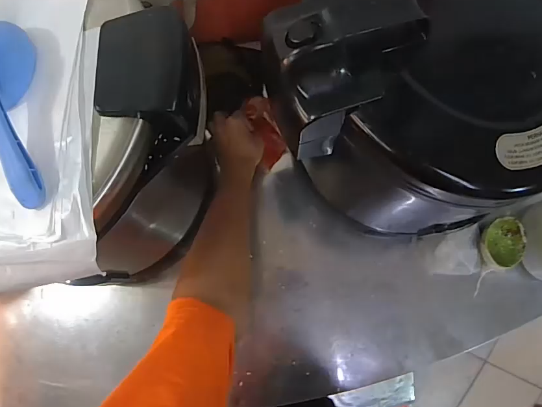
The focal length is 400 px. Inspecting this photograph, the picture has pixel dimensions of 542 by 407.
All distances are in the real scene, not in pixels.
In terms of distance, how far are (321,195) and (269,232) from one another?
0.106 m

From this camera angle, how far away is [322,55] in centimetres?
31.4

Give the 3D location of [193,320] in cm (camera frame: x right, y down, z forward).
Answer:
(-6.9, 10.9, 35.3)

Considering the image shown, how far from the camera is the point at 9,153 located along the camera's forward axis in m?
0.285

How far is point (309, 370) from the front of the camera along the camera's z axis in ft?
2.044

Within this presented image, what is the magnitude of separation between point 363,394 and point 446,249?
860mm

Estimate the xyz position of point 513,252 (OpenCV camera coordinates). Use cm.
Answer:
(42.3, 10.4, 60.9)

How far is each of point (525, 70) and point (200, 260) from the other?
1.338 ft

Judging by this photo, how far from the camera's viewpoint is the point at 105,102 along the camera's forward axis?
12.77 inches

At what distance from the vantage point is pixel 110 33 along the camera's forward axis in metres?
0.330

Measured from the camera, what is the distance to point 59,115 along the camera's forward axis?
32.3 cm

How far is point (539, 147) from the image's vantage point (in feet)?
1.035

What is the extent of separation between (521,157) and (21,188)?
0.442 metres

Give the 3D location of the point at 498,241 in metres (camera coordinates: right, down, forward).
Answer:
(0.401, 0.083, 0.626)

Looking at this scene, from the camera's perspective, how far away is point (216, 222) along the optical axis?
19.59 inches

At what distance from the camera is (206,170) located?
64.3 centimetres
